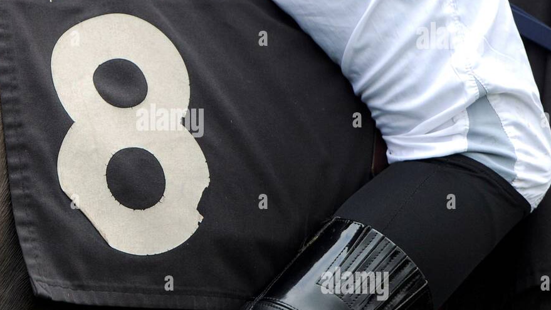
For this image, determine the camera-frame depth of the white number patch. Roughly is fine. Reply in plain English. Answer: The depth is 107 cm.
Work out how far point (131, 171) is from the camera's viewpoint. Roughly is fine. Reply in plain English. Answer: It's about 107 cm away.
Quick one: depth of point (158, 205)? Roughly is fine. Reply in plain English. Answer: Roughly 107 cm from the viewpoint.
